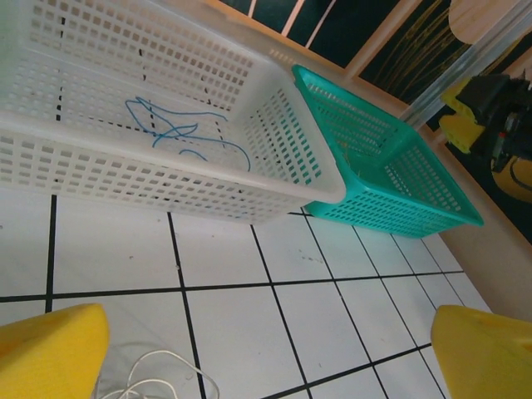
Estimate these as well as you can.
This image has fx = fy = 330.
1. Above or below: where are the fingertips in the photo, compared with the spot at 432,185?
below
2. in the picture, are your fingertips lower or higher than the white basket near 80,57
lower
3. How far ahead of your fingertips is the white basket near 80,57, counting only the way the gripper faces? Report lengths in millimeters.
343 mm
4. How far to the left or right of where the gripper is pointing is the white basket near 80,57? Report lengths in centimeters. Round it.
left by 22 cm
